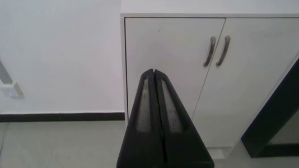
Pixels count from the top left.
1. Compute the depth of the white cabinet at 207,3 in camera coordinates. A rough figure will do.
542 mm
2. Under 500 mm from the camera, the spot at pixel 289,120? (Y/N)
N
3. What is the range offset of the spot at pixel 285,1 behind the spot at pixel 145,21? A rough figure will do.
124 mm
